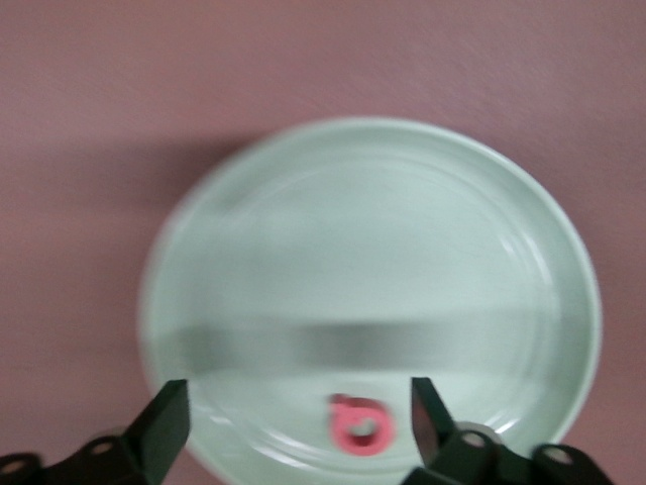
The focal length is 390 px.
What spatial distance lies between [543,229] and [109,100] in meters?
0.20

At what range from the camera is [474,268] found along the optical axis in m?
0.18

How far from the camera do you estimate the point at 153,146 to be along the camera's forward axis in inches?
7.03

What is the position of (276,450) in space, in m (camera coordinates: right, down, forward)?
(-0.026, 0.109, 0.206)

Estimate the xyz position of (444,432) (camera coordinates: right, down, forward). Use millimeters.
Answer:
(35, 55, 113)

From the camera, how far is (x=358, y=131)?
0.502 feet

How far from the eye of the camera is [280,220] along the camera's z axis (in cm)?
18.0

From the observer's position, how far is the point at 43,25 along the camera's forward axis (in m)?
0.17

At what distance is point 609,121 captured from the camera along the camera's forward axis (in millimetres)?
163

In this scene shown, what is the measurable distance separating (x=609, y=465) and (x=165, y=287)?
0.25 m

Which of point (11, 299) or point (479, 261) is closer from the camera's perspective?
point (479, 261)

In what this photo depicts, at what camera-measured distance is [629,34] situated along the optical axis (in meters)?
0.15

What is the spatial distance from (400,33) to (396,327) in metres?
0.13

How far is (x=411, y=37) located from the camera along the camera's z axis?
0.16 m

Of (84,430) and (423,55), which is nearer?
(423,55)

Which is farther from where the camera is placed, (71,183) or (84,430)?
(84,430)

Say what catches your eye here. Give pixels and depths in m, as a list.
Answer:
- small pink letter [360, 427]: 0.203 m

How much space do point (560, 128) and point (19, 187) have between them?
0.824 feet
